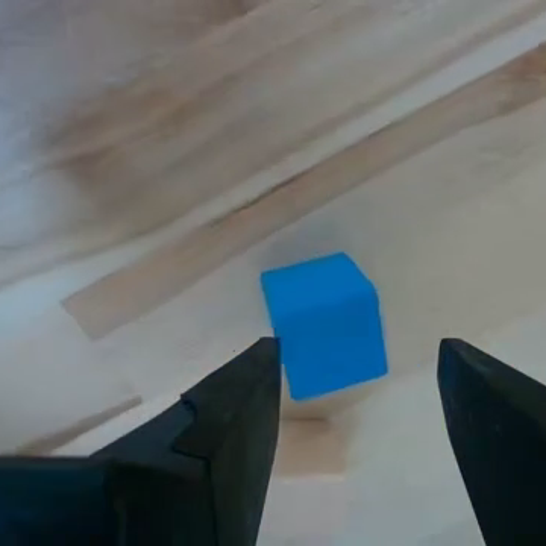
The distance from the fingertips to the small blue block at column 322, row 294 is 3.7 centimeters.
